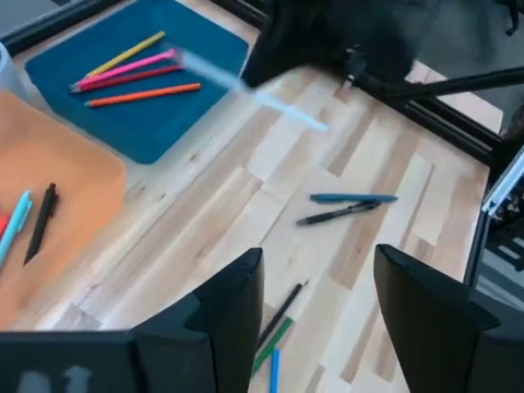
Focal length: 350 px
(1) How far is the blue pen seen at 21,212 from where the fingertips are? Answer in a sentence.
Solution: The distance from the fingertips to the blue pen seen at 21,212 is 41.6 centimetres.
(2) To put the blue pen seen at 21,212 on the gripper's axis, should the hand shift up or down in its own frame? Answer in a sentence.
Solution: To aim directly at the blue pen seen at 21,212, the end effector must shift, in its own frame, down.
